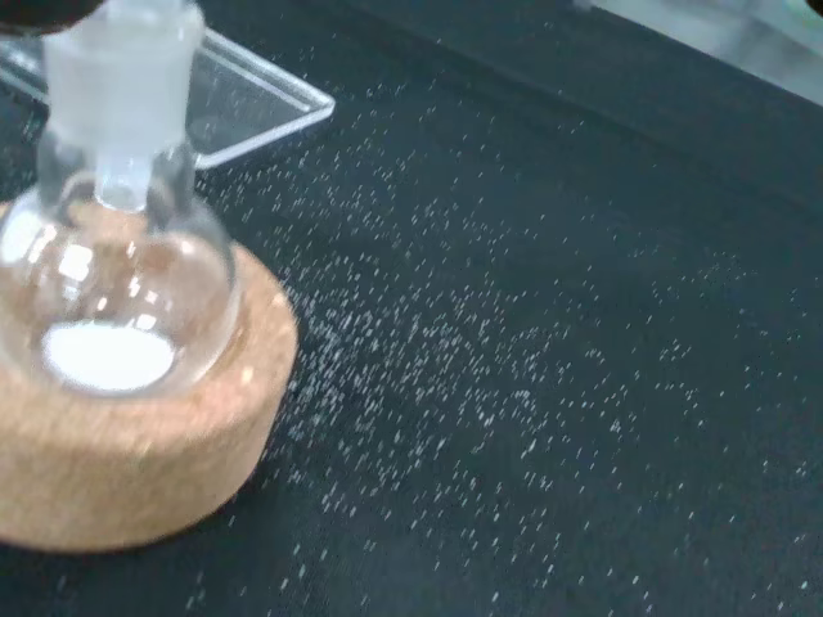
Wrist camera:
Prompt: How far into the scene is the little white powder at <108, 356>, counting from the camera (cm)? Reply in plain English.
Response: Relative to the camera, the little white powder at <108, 356> sits at a depth of 15.0 centimetres.

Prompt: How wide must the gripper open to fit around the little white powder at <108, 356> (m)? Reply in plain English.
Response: The little white powder at <108, 356> is roughly 0.013 metres across.

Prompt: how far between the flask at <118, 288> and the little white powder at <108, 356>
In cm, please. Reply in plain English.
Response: From the flask at <118, 288> to the little white powder at <108, 356> it is 1.3 centimetres.

